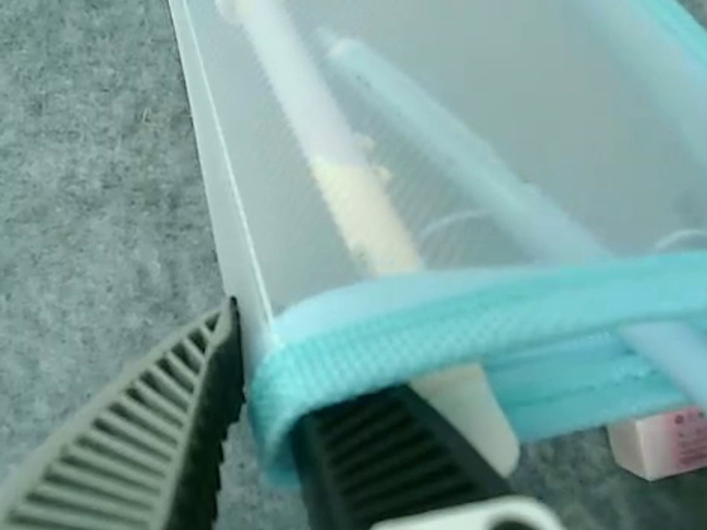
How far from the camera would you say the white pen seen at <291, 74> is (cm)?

17.6 cm.

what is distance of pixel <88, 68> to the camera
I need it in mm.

183 mm.

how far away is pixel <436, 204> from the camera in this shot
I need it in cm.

17.1 cm.

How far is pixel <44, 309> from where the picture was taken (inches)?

6.4 in.

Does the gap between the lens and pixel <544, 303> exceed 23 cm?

No.

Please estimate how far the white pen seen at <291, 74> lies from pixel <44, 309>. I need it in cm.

8.6 cm.

